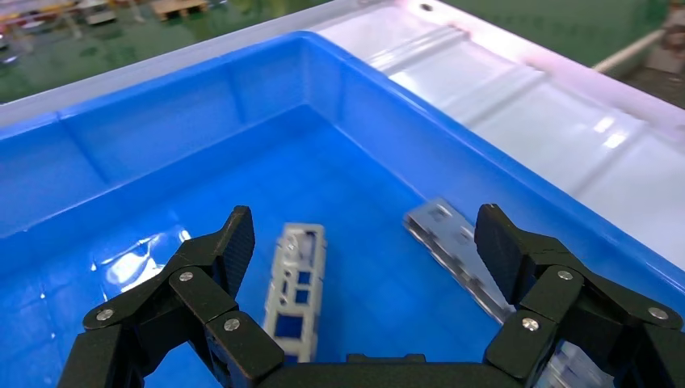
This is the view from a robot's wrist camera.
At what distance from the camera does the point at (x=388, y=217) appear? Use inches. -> 10.2 inches
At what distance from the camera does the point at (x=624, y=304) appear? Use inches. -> 3.7 inches
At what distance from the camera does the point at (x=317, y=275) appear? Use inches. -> 8.0 inches
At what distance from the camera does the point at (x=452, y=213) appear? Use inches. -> 9.8 inches
